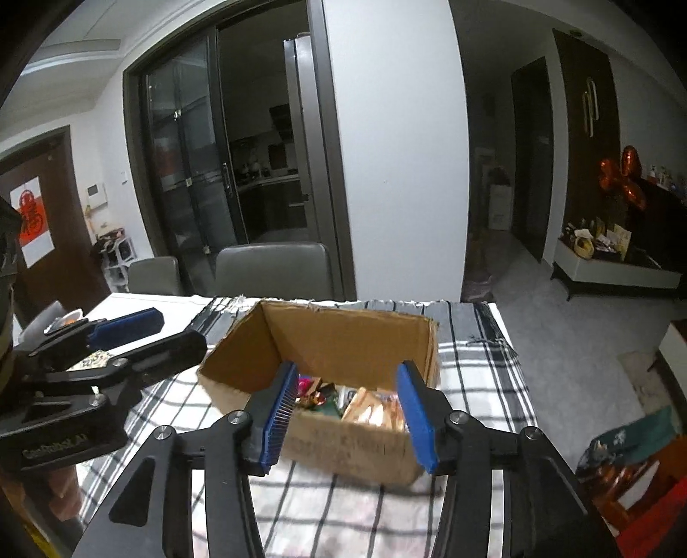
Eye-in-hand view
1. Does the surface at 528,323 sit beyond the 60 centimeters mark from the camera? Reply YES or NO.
YES
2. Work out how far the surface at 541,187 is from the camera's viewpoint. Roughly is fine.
195 centimeters
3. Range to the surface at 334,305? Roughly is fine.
59 centimeters
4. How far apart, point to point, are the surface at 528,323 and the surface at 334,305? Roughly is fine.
153 centimeters
